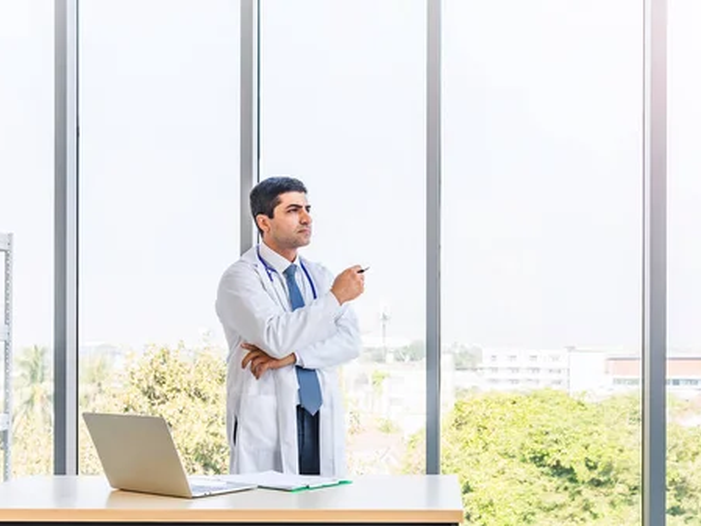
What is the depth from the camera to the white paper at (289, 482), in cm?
304.9
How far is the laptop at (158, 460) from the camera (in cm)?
285.7
